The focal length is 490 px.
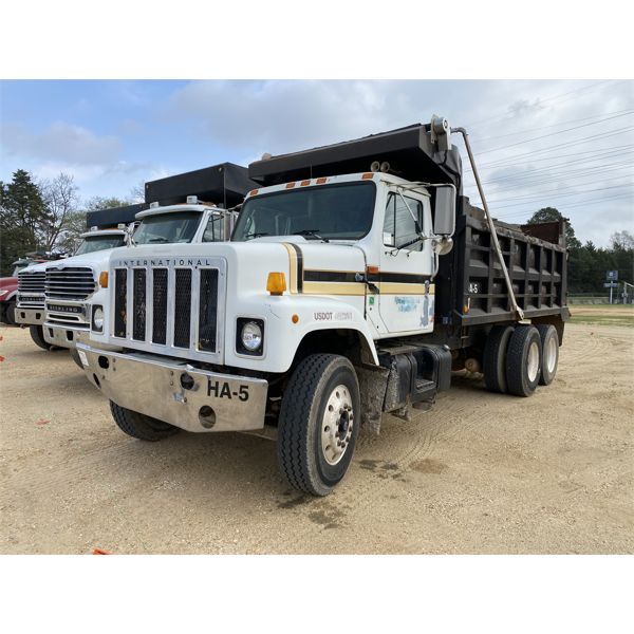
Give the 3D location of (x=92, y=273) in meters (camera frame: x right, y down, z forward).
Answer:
(-3.35, -0.66, 7.33)

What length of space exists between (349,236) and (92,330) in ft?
8.23

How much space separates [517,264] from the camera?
24.2 ft

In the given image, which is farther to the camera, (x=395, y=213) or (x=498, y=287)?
(x=498, y=287)

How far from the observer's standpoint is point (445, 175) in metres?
5.41

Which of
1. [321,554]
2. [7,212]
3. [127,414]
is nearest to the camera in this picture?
[321,554]

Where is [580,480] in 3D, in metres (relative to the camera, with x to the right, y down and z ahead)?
(2.27, 1.40, 4.22)

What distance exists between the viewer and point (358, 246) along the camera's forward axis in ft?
14.0

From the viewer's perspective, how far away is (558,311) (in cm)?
917

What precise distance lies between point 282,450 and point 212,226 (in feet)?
15.2

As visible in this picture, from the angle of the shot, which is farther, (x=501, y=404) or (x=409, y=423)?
(x=501, y=404)

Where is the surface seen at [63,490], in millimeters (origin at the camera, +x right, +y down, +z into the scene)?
(-1962, 1348, 3803)

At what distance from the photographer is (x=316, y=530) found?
3244mm

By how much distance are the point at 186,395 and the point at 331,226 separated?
2.08 m

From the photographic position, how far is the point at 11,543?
120 inches

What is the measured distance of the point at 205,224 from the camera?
7164mm

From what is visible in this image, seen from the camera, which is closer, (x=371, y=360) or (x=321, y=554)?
(x=321, y=554)

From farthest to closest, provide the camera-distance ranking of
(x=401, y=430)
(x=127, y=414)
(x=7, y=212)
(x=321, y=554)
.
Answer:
1. (x=7, y=212)
2. (x=401, y=430)
3. (x=127, y=414)
4. (x=321, y=554)

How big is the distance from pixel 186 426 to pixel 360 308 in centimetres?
172

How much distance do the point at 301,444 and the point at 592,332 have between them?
17789 millimetres

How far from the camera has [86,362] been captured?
4.17 meters

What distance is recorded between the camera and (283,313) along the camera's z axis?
3201 millimetres

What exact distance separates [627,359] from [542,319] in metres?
3.16
